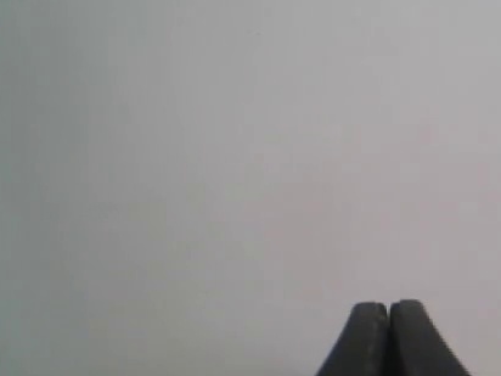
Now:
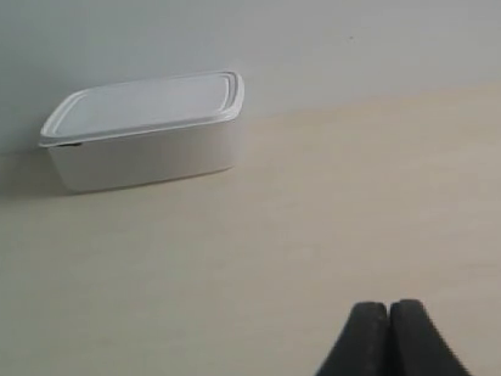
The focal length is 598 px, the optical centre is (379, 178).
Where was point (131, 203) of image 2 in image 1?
out of view
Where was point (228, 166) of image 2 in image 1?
out of view
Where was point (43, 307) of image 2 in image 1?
out of view
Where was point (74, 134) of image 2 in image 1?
out of view
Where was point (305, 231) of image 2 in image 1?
out of view
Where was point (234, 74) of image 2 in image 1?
hidden
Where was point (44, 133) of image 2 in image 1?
out of view
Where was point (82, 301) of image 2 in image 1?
out of view
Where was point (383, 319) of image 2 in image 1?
on the gripper
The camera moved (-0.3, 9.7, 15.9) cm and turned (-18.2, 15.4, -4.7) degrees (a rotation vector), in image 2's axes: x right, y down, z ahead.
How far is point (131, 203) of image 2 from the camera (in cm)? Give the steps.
Match in image 1: out of view, so can't triangulate
Depth by eye ≈ 55.3 cm
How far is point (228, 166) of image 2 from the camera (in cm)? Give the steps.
Match in image 1: out of view, so can't triangulate
Depth by eye ≈ 59.9 cm
